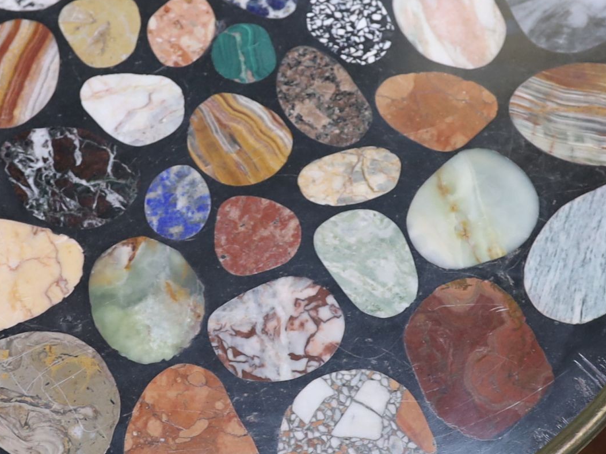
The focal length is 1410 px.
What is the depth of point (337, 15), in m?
0.662
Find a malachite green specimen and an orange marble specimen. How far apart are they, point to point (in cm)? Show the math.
Malachite green specimen: at (147, 299), depth ≈ 61.1 cm
Orange marble specimen: at (590, 113), depth ≈ 63.8 cm
Offset in the image plane ≈ 21.5 cm
Depth offset = 63.8 − 61.1 = 2.7 cm
Distance = √(offset in the image plane² + depth offset²) = √(21.5² + 2.7²) = 21.7 cm
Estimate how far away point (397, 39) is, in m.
0.655
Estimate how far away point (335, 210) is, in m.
0.626
